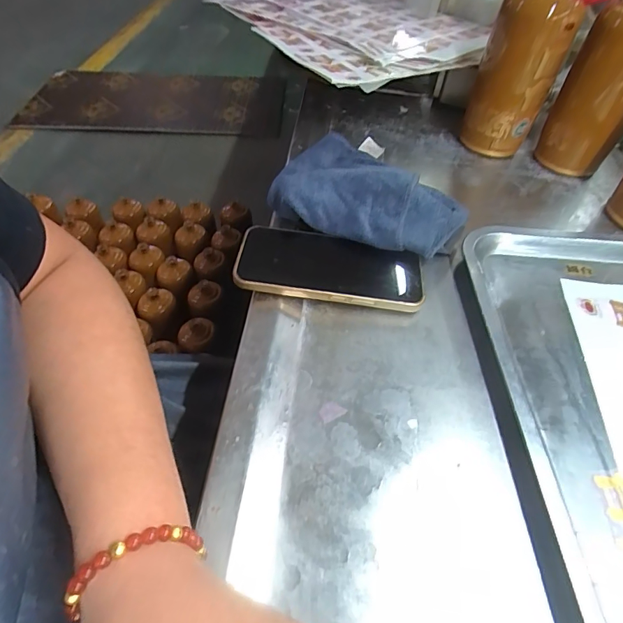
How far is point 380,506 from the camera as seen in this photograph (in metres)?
0.257

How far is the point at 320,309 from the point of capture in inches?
14.05

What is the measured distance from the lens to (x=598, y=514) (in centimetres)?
26.4

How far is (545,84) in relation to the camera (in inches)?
19.52

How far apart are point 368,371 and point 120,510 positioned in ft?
0.629

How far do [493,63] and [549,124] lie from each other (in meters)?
0.107

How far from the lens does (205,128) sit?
1940 millimetres

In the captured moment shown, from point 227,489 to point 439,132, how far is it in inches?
21.10

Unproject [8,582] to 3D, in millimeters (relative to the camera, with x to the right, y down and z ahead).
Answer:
(-108, 97, 154)

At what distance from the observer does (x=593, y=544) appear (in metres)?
0.252

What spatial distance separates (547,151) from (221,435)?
526 millimetres

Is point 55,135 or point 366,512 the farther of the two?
point 55,135

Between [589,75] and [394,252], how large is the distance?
348 mm

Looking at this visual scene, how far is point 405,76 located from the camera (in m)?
0.531

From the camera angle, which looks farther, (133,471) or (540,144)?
(540,144)

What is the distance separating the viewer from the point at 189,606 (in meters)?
0.143

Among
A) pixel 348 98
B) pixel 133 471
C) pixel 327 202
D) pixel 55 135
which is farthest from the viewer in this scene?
pixel 55 135

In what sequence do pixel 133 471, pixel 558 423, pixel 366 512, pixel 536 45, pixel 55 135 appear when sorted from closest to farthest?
pixel 133 471, pixel 366 512, pixel 558 423, pixel 536 45, pixel 55 135

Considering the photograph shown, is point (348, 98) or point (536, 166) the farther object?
point (348, 98)

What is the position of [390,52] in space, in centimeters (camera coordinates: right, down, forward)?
(10.0, -32.7, 54.1)

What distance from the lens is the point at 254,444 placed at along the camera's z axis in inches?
10.66

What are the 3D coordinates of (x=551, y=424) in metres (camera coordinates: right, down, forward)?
(0.168, 0.079, 0.300)

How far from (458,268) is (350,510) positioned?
25.1 cm
